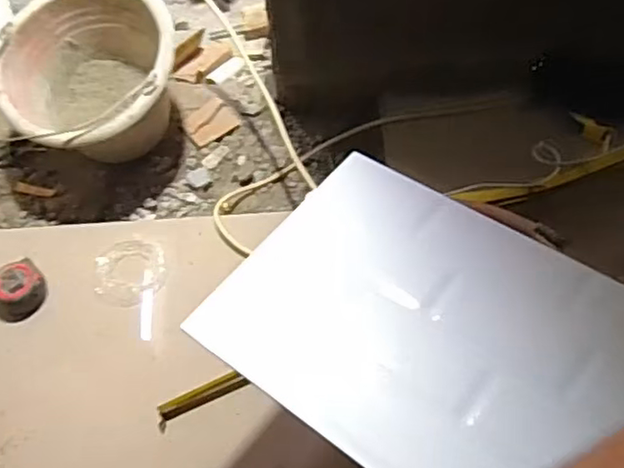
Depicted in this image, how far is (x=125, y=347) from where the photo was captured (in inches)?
29.19

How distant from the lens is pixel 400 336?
20.45 inches

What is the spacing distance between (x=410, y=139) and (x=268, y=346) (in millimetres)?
493

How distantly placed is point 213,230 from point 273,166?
0.156 meters

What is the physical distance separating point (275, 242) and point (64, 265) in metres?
0.352

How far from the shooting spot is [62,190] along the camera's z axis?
0.937m

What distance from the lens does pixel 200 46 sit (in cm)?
113.4

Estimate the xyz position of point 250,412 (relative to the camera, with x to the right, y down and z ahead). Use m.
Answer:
(-0.068, 0.198, 0.684)

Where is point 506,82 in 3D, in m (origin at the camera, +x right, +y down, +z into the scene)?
(0.268, -0.208, 0.884)

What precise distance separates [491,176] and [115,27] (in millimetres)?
582

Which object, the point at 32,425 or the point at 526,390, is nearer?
the point at 526,390

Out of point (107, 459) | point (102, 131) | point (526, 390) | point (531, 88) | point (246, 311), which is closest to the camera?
point (526, 390)

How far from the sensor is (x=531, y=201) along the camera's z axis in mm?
761

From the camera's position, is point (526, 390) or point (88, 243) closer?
point (526, 390)

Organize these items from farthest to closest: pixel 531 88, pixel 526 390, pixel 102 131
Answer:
pixel 531 88 → pixel 102 131 → pixel 526 390

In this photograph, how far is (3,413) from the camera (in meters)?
0.694

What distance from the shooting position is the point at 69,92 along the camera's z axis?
955mm

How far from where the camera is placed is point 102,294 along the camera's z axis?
77.0cm

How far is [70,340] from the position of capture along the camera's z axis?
749 mm

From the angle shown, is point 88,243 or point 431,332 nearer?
point 431,332

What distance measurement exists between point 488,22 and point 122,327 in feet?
1.975

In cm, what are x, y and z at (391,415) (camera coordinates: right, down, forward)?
(6.1, 13.9, 47.5)

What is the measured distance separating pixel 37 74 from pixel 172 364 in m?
0.477
